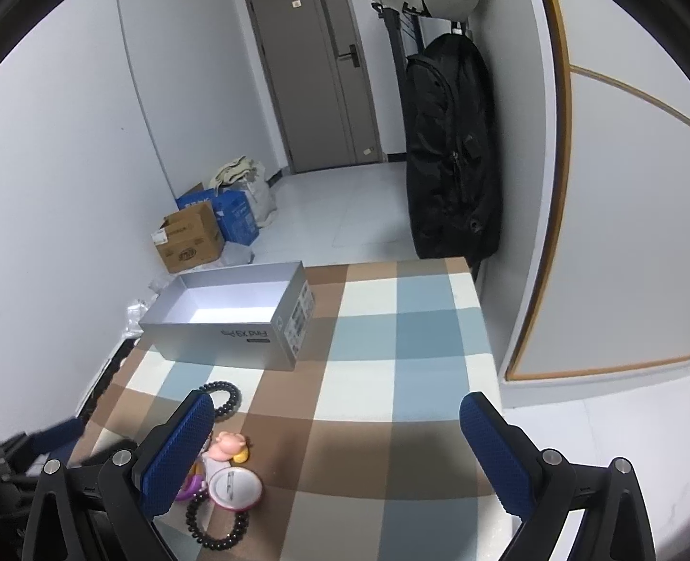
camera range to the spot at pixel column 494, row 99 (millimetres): 376
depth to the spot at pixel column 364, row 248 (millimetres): 1265
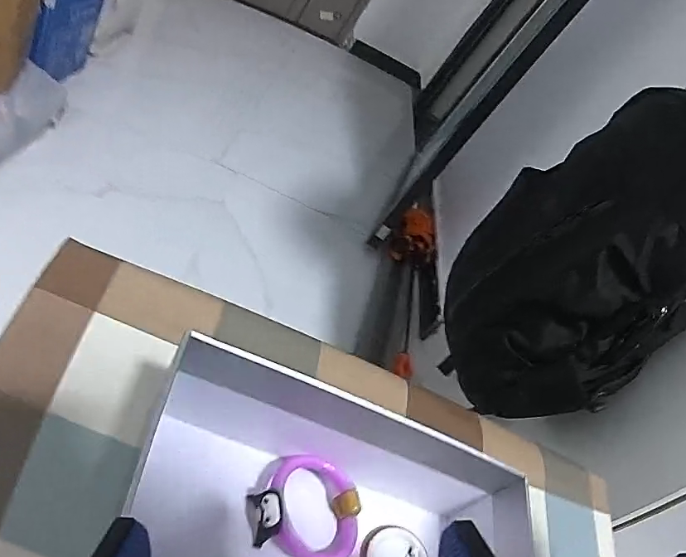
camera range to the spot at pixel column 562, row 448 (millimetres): 564
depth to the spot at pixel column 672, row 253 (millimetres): 394
